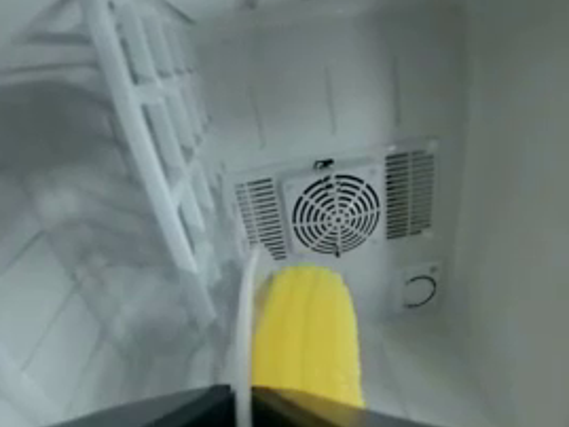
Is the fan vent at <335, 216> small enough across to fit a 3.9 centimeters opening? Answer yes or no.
no
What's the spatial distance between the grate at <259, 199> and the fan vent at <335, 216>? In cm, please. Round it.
~7 centimeters
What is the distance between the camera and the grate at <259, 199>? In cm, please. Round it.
~28 centimeters
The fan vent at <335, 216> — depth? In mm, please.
~278 millimeters
